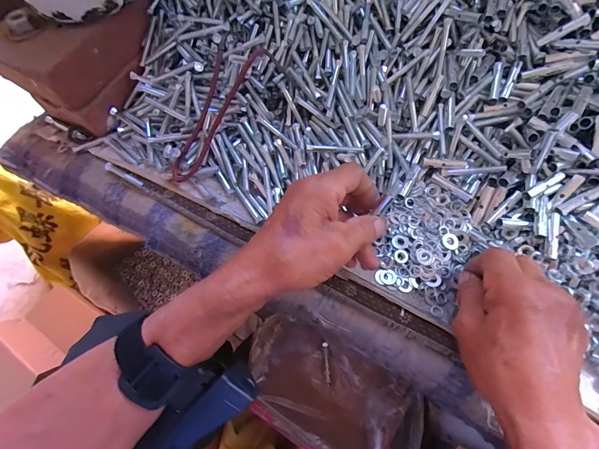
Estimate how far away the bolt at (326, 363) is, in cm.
46.4
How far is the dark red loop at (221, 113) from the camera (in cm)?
34.7
